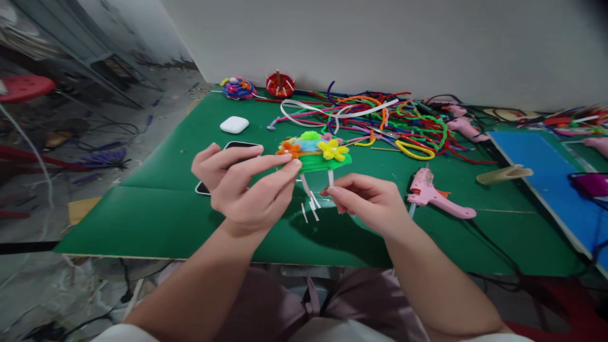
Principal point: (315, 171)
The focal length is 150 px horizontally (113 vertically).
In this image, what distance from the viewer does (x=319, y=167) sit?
12.8 centimetres

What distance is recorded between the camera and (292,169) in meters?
0.122

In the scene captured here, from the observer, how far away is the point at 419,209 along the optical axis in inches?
11.09

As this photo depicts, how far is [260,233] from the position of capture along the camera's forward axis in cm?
16.1

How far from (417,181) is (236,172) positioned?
319mm

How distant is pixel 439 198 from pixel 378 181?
0.216 m

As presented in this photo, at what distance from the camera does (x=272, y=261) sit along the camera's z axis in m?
0.219

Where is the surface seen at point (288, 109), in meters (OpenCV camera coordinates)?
(-0.073, -0.223, 0.404)

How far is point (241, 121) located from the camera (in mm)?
348

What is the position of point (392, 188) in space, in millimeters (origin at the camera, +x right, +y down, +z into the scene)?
(74, 22, 143)

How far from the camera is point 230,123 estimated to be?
0.335 m

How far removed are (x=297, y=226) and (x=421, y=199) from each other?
0.232 meters

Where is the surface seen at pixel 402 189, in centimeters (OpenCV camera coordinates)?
(17.7, 4.7, 30.5)

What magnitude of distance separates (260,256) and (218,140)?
1.006ft

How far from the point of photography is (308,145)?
0.450ft

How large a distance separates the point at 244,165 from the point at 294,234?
0.639 feet

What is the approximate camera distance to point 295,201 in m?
0.267
